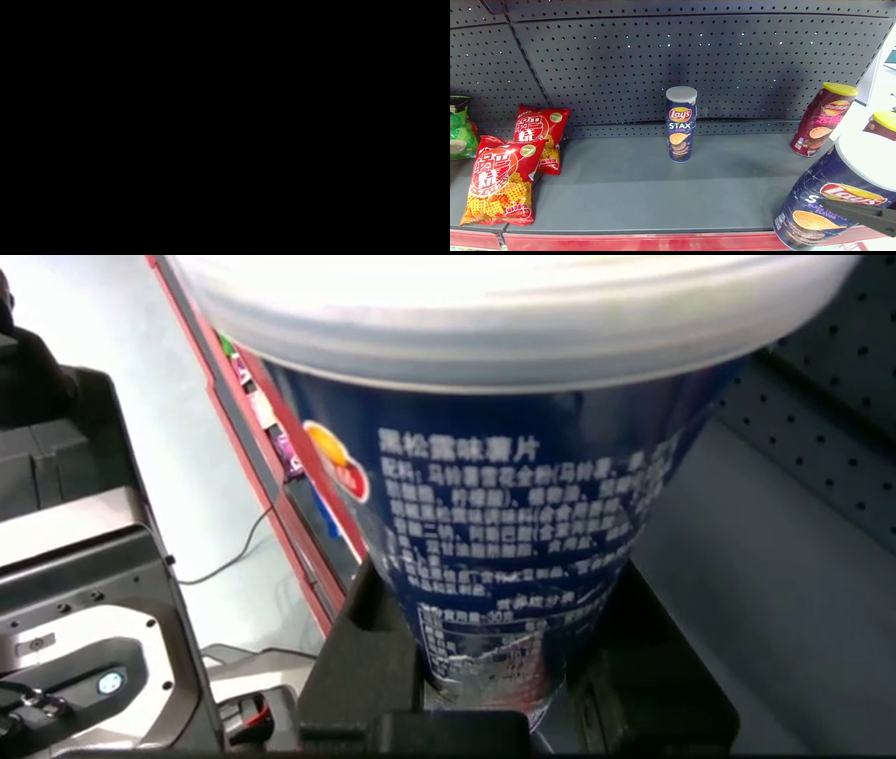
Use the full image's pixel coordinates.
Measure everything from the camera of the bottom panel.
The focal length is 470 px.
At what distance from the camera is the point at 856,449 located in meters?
0.300

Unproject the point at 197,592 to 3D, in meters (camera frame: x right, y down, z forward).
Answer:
(-0.575, 0.198, 1.089)

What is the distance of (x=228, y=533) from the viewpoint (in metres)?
1.137

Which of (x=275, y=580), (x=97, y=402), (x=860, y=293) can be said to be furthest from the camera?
(x=275, y=580)

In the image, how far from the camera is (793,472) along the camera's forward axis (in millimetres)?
330

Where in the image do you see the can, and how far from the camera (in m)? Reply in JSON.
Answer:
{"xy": [508, 521], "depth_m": 0.051}

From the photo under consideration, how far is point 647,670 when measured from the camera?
7.8 centimetres

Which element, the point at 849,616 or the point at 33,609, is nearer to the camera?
the point at 849,616

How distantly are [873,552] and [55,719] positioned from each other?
1.942ft

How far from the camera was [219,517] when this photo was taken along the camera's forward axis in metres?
1.161

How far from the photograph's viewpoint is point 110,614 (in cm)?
40.3

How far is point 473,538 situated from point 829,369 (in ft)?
1.147

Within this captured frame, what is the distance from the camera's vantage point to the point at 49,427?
0.480m

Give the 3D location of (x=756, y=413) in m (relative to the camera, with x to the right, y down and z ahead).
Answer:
(0.219, -0.067, 0.338)

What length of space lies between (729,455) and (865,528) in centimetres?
9.3

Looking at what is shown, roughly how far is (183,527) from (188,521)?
0.017 meters

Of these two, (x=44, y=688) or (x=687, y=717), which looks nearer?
(x=687, y=717)

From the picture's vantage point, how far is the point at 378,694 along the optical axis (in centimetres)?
7.6
